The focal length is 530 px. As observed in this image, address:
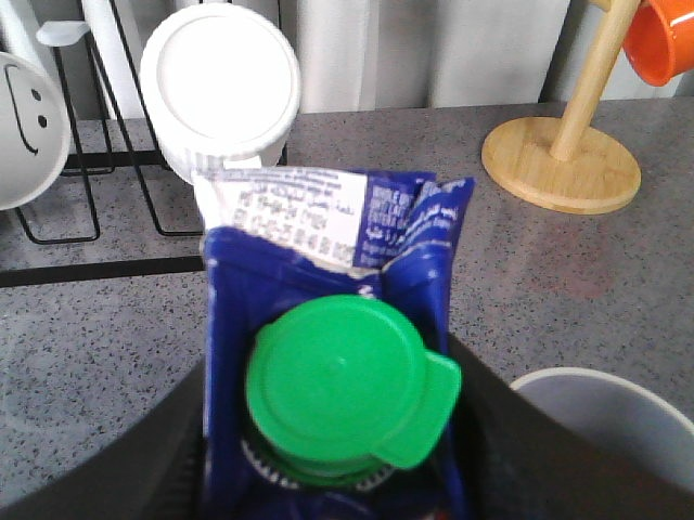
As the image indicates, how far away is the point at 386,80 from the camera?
20.36 inches

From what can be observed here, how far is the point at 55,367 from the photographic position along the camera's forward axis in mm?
305

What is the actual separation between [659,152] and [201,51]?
0.422 metres

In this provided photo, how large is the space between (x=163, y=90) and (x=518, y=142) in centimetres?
33.1

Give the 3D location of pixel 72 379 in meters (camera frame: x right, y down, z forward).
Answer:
(-0.154, 0.080, 0.300)

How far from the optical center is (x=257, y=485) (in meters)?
0.088

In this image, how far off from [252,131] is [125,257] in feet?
0.544

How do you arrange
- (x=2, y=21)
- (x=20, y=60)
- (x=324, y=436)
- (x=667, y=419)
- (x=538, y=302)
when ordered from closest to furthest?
(x=324, y=436), (x=667, y=419), (x=20, y=60), (x=538, y=302), (x=2, y=21)

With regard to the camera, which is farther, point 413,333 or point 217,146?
point 217,146

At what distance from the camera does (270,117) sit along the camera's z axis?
0.835 ft

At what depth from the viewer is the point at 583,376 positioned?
206 mm

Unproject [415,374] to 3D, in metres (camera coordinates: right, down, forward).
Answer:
(0.011, 0.022, 0.083)

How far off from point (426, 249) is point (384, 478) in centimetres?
3.9

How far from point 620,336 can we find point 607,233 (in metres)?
0.099

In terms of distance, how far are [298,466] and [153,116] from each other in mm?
206

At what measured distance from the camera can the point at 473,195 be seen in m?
0.441

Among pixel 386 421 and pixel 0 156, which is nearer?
pixel 386 421

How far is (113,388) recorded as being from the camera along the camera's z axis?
0.975ft

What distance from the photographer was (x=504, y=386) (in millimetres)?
91

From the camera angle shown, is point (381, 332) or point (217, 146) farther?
point (217, 146)

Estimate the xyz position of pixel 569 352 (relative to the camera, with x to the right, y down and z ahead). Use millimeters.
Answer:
(135, 71, 325)

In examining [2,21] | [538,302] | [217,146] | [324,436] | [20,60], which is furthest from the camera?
[2,21]

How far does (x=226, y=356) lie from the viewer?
8.6 cm
